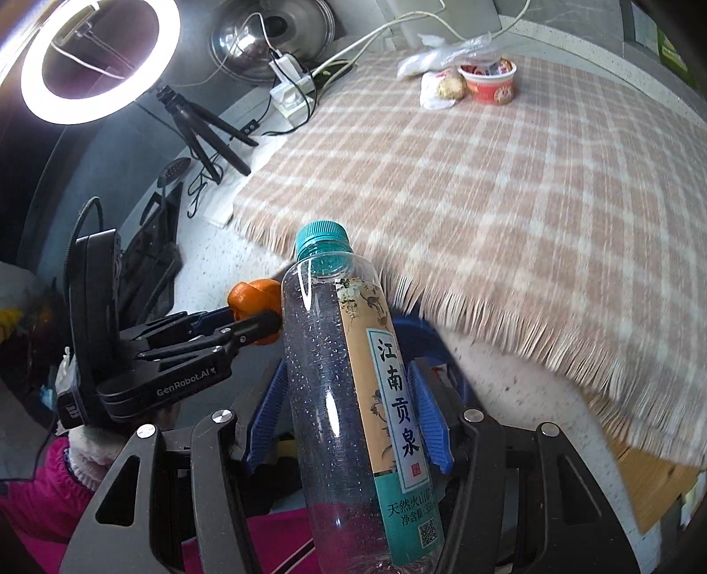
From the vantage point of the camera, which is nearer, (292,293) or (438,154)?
(292,293)

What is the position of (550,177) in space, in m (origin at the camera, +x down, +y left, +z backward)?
(-0.097, -0.169, -0.166)

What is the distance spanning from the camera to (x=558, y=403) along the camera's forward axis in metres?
0.125

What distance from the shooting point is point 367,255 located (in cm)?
21.7

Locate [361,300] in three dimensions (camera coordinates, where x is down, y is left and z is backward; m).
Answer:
(0.003, -0.005, -0.113)

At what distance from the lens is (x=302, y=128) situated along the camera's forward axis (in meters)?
0.359

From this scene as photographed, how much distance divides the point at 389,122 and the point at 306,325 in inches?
11.25

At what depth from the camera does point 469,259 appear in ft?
0.555

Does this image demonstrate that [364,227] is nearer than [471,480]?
No

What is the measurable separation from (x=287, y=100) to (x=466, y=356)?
0.446 meters

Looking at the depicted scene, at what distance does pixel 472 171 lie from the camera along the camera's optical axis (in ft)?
0.679

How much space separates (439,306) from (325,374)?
102 mm

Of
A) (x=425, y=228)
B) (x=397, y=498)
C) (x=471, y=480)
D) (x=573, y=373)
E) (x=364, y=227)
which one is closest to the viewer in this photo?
(x=471, y=480)

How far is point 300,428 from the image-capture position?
3.72 inches

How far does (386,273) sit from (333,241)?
0.070 metres

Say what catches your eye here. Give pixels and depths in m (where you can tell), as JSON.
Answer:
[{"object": "peel", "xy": [254, 300], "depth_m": 0.199}, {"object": "empty clear plastic bottle", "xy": [353, 397]}, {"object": "ring light", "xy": [97, 58]}, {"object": "steel pot lid", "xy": [274, 35]}]

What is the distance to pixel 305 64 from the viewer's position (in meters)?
0.457

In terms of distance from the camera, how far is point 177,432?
0.068m
